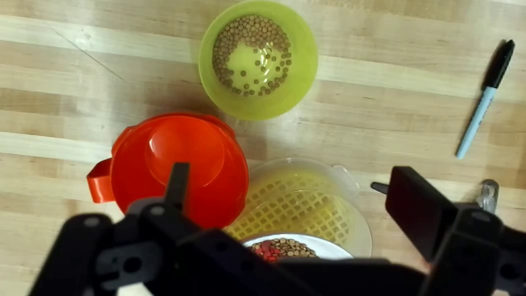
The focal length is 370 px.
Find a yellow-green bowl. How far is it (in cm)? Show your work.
Location: (251, 107)
Opposite edges: (257, 0), (257, 120)
Size in pixels = 120 - 0 = 120 px
Physical size ~ 11.9 cm
Depth = focal length * physical size / size in pixels = 370 * 11.9 / 120 = 36.7 cm
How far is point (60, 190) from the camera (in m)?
0.46
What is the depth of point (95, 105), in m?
0.42
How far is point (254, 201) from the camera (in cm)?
44.6
